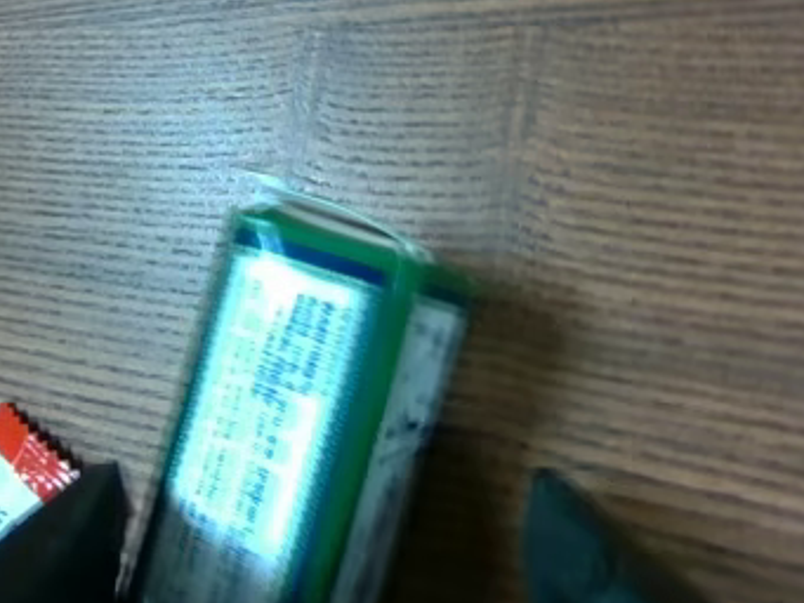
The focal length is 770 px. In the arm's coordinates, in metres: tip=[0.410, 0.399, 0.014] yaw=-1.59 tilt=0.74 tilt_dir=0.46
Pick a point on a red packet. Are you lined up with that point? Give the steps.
Red packet: pixel (17, 472)
Going straight down, the gripper lands at: (321, 502)
Error right in the image ≈ -0.068 m
Error up in the image ≈ -0.001 m
Image right, in the arm's axes = (cos(yaw), sin(yaw)) = (cos(-1.59), sin(-1.59)) = (-0.019, -1.000)
Image up, in the arm's axes = (-sin(yaw), cos(yaw)) = (1.000, -0.019)
Move = error right × image right + error up × image up = -0.068 × (-0.019, -1.000) + (-0.001) × (1.000, -0.019) = (0.000, 0.068) m
Goal = tip + move = (0.410, 0.399) + (0.000, 0.068) = (0.410, 0.467) m
Distance to move = √(0.000² + 0.068²) = 0.068 m
Lined up (within 0.02 m)? 0.068 ≥ 0.02, so no
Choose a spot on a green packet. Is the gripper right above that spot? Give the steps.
Green packet: pixel (333, 330)
Going straight down, the gripper lands at: (321, 502)
Error right in the image ≈ 0.008 m
Error up in the image ≈ 0.020 m
Image right, in the arm's axes = (cos(yaw), sin(yaw)) = (cos(-1.59), sin(-1.59)) = (-0.019, -1.000)
Image up, in the arm's axes = (-sin(yaw), cos(yaw)) = (1.000, -0.019)
Move = error right × image right + error up × image up = 0.008 × (-0.019, -1.000) + 0.020 × (1.000, -0.019) = (0.020, -0.008) m
Goal = tip + move = (0.410, 0.399) + (0.020, -0.008) = (0.430, 0.391) m
Distance to move = √(0.020² + (-0.008)²) = 0.022 m
Lined up (within 0.02 m)? 0.022 ≥ 0.02, so no
